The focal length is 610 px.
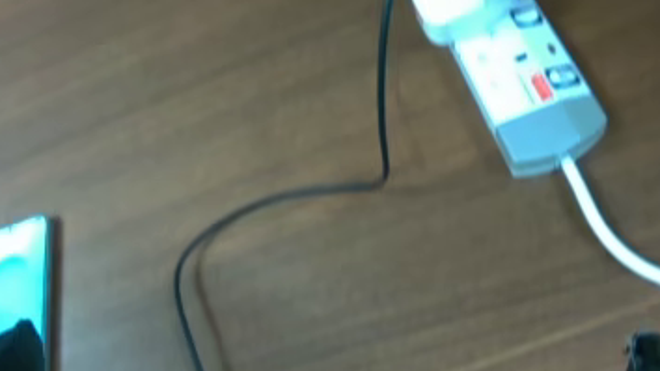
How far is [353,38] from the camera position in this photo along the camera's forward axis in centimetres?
46.9

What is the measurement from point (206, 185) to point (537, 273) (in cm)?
23.9

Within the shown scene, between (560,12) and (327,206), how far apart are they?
0.717 ft

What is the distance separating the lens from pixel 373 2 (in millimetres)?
479

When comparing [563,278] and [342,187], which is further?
[342,187]

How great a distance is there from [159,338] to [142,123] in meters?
0.177

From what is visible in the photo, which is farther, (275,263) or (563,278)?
(275,263)

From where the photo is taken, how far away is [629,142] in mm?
376

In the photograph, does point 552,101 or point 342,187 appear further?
point 342,187

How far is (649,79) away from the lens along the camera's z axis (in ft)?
1.276

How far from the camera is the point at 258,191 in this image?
43.8 cm

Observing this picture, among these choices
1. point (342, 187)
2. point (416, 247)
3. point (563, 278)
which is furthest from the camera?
point (342, 187)

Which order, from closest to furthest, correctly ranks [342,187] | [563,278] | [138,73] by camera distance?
[563,278], [342,187], [138,73]

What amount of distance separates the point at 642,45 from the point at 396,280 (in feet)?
0.752

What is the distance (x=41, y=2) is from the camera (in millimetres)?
597

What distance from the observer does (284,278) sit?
1.330 feet

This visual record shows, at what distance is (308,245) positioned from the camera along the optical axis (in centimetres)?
41.1

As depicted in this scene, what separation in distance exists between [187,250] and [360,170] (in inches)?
5.31

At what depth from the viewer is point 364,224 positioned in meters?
0.405

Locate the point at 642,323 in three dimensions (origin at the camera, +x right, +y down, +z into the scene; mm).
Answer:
(172, 75, 336)

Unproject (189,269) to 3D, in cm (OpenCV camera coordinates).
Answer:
(-9.8, 5.8, 42.9)

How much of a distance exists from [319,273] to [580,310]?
159mm

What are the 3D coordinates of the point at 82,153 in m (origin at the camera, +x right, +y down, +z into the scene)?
(-0.204, -0.027, 0.499)
